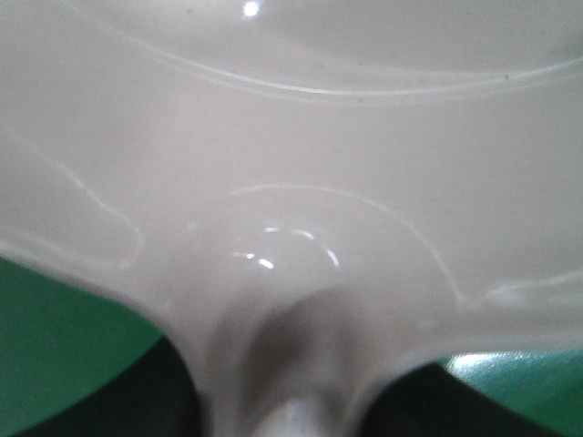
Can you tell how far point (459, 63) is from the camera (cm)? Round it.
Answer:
The camera is 11 centimetres from point (459, 63).
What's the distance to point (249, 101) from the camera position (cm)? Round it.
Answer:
Around 11 centimetres.
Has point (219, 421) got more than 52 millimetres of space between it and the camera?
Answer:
yes
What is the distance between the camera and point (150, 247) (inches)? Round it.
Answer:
Its depth is about 4 inches.
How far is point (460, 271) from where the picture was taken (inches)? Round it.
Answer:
I'd estimate 4 inches.
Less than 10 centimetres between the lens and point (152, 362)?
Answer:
yes
